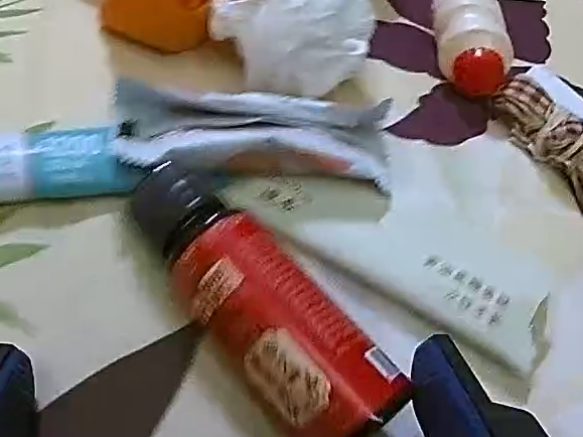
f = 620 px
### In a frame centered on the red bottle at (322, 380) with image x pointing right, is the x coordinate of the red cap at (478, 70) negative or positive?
Positive

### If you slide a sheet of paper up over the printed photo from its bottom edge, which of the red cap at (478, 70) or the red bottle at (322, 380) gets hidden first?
The red bottle

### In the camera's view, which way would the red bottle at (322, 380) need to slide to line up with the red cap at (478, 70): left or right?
Right

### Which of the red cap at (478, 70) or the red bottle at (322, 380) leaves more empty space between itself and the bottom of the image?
The red cap

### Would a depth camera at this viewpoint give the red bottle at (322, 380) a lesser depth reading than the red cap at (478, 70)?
Yes

